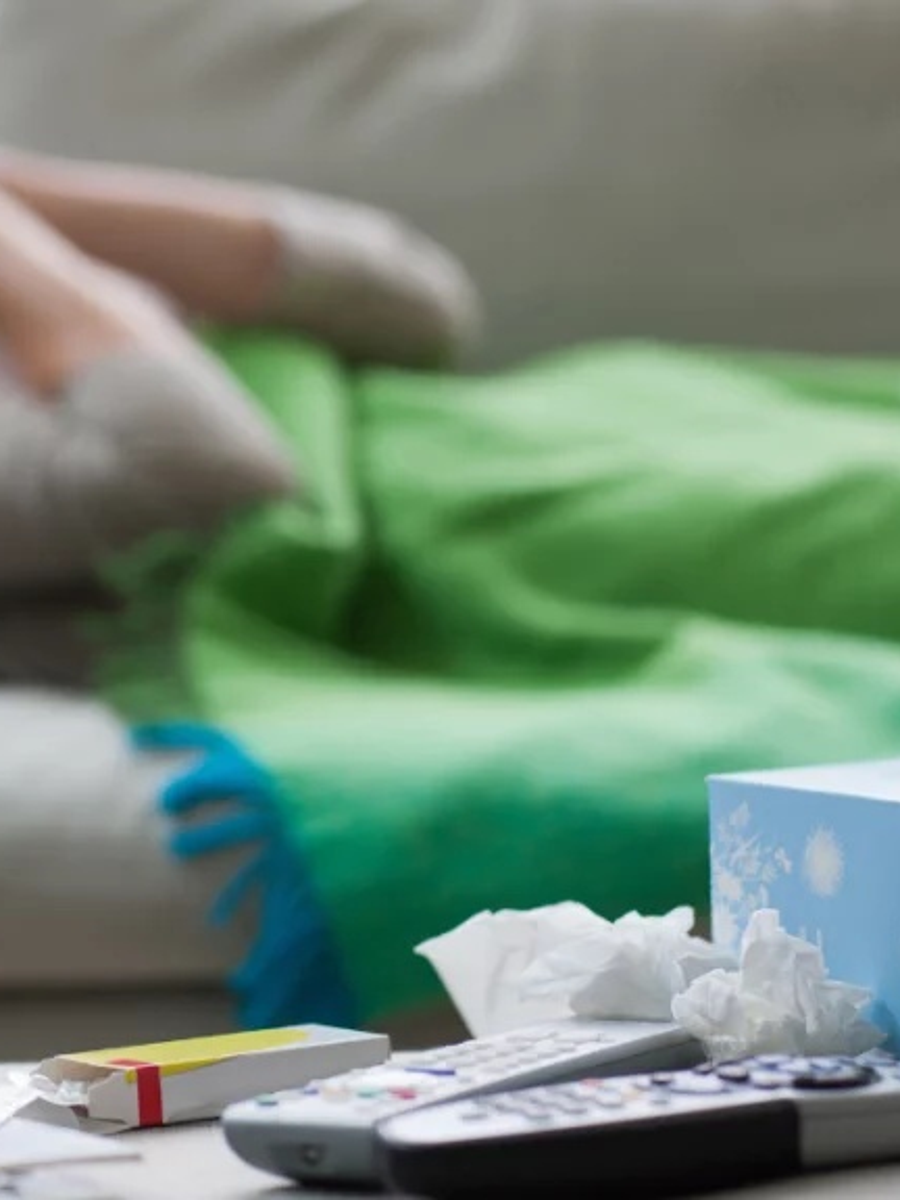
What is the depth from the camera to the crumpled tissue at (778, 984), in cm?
175.3
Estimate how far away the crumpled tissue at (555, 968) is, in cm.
182.3
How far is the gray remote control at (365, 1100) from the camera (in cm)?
169.0
